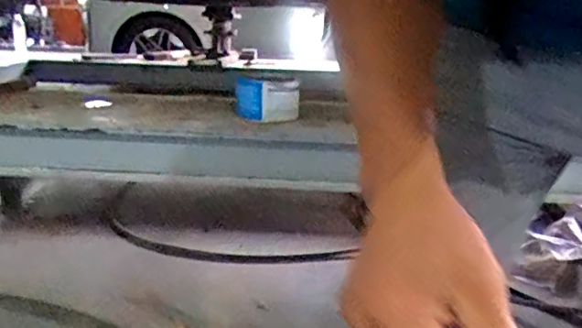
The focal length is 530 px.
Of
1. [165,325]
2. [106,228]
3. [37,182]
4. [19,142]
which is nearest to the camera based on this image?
[19,142]

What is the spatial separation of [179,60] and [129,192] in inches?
29.95

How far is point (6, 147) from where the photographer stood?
118.6 cm

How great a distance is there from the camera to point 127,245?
1794 mm

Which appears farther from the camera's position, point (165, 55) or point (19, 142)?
point (165, 55)

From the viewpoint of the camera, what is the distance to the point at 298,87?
48.71 inches

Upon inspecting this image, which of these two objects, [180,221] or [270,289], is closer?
[270,289]

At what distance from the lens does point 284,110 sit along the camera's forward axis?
3.975 feet

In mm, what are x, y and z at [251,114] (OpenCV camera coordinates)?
(-87, -106, 1145)

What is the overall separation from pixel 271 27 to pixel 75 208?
1360mm

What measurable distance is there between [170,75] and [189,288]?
113.0cm

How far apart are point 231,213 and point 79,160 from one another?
2.790ft

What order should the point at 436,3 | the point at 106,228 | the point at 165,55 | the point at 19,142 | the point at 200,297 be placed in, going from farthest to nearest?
1. the point at 165,55
2. the point at 106,228
3. the point at 200,297
4. the point at 19,142
5. the point at 436,3

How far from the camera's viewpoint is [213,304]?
1480 mm

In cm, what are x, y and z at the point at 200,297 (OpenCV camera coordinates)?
(-25.9, 38.3, 151.4)

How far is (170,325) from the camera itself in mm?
1358

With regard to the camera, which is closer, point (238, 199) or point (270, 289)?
point (270, 289)

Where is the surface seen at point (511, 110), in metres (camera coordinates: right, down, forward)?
(0.193, -0.047, 0.462)

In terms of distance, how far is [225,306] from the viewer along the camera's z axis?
1478 millimetres

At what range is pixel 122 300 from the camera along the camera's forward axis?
1.418m

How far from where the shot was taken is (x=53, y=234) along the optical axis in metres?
1.852

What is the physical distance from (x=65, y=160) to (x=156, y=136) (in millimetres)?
218

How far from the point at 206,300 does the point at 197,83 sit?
3.787 feet
